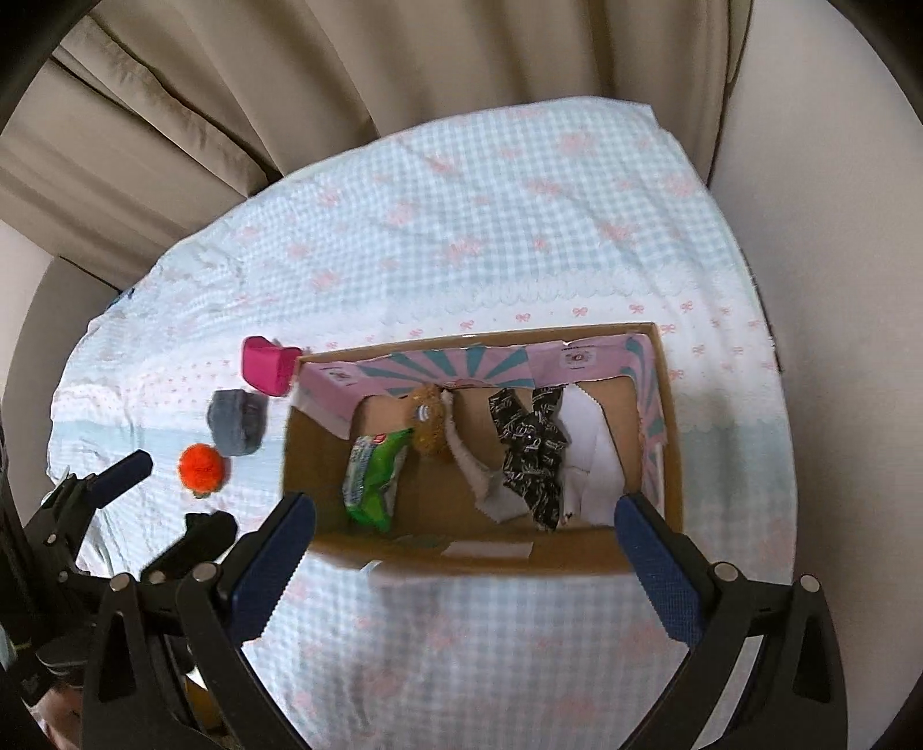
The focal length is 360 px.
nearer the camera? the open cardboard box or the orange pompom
the open cardboard box

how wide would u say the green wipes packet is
45 millimetres

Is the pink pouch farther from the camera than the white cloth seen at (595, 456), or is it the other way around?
the pink pouch

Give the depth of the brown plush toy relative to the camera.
290 millimetres

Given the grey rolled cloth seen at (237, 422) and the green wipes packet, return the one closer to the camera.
the green wipes packet

